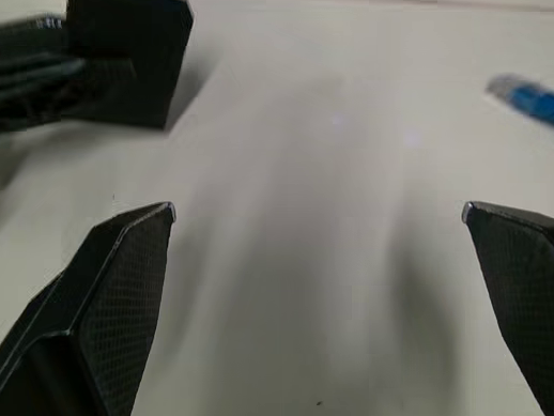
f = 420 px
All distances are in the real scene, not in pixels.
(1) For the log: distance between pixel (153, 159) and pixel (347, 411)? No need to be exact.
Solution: 5 inches.
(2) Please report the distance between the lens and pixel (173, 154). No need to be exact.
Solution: 7 inches.
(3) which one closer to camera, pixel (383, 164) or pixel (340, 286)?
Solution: Pixel (340, 286).
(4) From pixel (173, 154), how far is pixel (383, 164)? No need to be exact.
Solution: 4 inches.
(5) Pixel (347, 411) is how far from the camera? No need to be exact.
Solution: 5 inches.
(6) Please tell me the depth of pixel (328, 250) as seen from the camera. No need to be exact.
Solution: 6 inches.
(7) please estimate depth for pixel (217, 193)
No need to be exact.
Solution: 7 inches.
